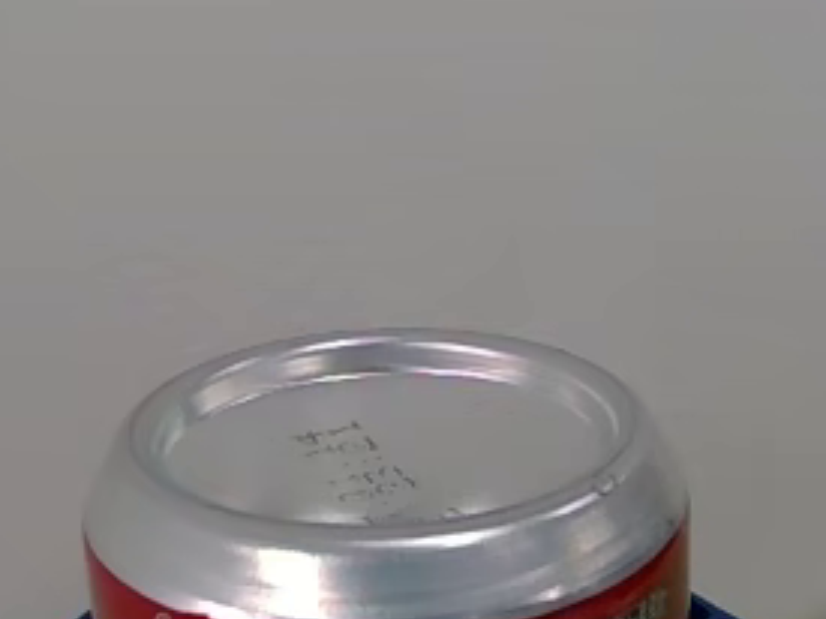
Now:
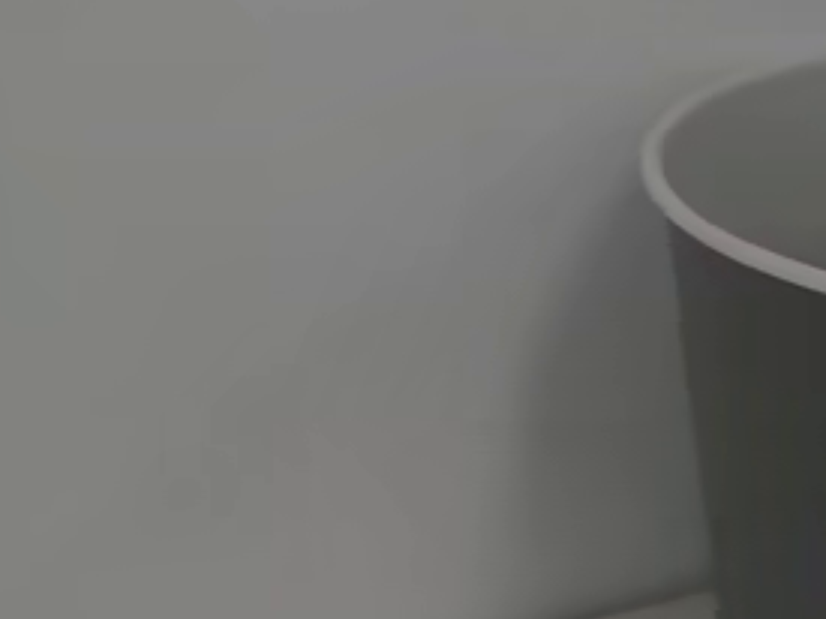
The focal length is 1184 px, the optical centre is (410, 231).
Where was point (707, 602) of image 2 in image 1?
out of view
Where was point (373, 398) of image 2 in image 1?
out of view
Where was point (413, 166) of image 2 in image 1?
out of view
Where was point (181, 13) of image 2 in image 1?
out of view
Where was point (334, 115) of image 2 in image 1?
out of view
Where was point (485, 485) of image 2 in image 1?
out of view
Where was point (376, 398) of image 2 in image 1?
out of view
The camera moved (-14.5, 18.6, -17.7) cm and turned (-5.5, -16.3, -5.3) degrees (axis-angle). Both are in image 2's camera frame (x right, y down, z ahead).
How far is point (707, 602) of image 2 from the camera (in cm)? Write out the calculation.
In image 1: out of view, so can't triangulate
Depth: about 51.5 cm
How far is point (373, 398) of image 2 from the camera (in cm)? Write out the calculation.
In image 1: out of view, so can't triangulate
Depth: about 44.1 cm
